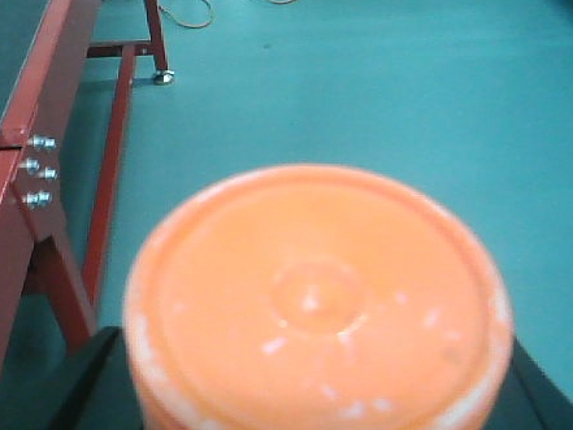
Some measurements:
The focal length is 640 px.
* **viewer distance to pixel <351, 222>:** 0.09m.
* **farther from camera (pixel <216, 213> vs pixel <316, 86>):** Pixel <316, 86>.
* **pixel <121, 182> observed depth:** 1.86m.
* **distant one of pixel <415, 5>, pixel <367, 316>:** Pixel <415, 5>.
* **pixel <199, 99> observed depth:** 2.11m.
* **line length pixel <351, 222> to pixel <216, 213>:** 0.02m.
